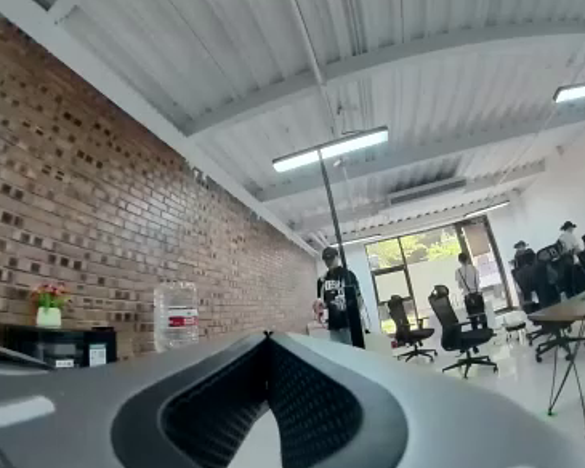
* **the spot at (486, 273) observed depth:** 409.7 cm
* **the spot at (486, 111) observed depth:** 209.7 cm
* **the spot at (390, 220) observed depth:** 429.5 cm
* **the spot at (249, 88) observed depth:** 163.5 cm
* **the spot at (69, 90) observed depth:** 81.2 cm
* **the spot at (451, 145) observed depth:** 251.3 cm
